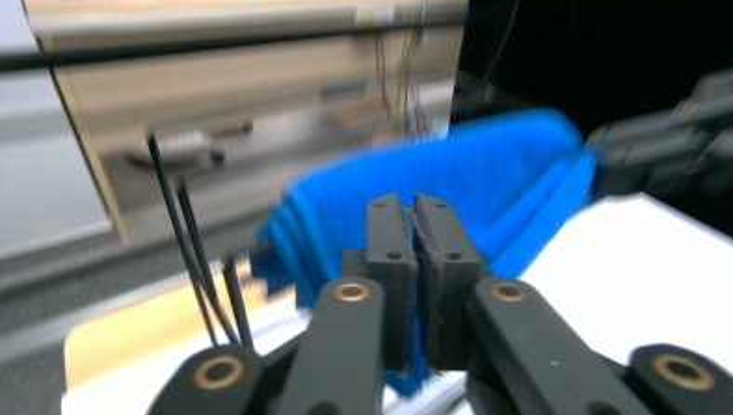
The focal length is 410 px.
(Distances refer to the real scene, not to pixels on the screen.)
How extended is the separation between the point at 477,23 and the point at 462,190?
1.402m

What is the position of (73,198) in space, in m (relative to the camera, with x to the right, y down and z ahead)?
(-0.891, -0.028, 1.215)

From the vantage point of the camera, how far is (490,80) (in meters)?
1.506

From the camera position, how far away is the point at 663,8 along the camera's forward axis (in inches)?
46.52

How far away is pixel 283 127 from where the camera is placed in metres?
2.144

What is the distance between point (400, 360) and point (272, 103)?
4.896 feet

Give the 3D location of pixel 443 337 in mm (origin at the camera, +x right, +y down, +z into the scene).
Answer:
(15, 26, 81)

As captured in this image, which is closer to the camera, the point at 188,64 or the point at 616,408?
the point at 616,408

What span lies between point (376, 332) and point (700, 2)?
4.946 feet

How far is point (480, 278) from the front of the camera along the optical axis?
78mm

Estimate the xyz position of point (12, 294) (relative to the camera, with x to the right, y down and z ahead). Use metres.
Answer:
(-1.039, 0.256, 1.172)

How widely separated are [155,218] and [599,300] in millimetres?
1465

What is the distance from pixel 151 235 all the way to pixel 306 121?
1072 millimetres

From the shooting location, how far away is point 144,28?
1.071 m

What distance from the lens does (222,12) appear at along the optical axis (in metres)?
1.155

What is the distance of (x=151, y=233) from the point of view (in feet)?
4.663

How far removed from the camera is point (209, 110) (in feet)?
4.437

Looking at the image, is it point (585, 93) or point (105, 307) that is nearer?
point (105, 307)

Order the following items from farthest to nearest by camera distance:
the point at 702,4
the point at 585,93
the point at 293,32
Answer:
the point at 585,93, the point at 702,4, the point at 293,32

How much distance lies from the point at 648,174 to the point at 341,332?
0.537ft

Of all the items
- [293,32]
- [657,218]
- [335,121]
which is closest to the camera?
[657,218]

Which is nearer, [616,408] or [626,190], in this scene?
[616,408]

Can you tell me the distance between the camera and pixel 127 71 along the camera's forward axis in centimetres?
115.6
